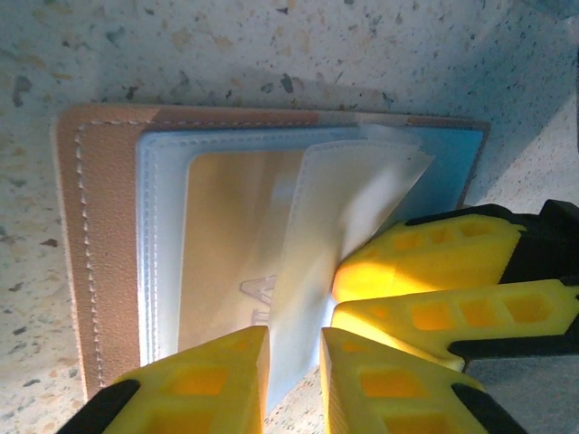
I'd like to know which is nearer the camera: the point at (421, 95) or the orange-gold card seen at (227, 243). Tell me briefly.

The orange-gold card seen at (227, 243).

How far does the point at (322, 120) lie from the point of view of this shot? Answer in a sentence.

It's about 9.7 cm away.

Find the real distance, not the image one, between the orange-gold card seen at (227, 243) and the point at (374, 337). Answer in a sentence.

They're about 4.8 cm apart.

